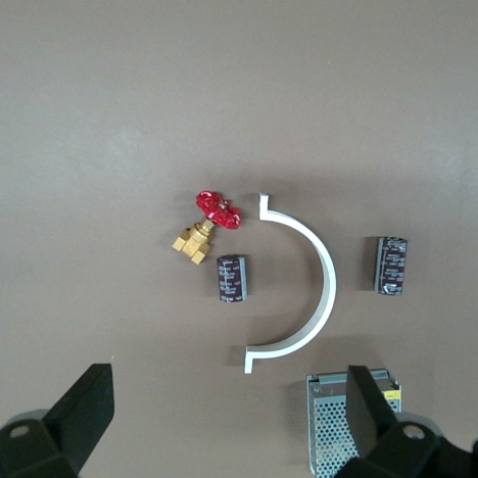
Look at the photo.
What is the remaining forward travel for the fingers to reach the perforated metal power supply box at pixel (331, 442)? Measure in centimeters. To be level with the perforated metal power supply box at pixel (331, 442), the gripper must still advance 26.5 centimeters.
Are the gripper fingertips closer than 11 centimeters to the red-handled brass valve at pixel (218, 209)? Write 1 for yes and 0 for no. 0
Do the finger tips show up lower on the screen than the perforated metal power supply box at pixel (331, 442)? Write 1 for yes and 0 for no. 0.
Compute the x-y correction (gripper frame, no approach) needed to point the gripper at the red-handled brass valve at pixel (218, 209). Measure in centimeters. The alignment correction needed for the red-handled brass valve at pixel (218, 209) in the gripper's frame is 2.6 centimeters left and 6.9 centimeters up.
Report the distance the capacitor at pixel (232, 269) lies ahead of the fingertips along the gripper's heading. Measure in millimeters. In the gripper's forward direction, the gap from the tips to the capacitor at pixel (232, 269) measures 252 millimeters.
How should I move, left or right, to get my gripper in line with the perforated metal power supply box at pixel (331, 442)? Compared with the jaws, the perforated metal power supply box at pixel (331, 442) is off to the right.
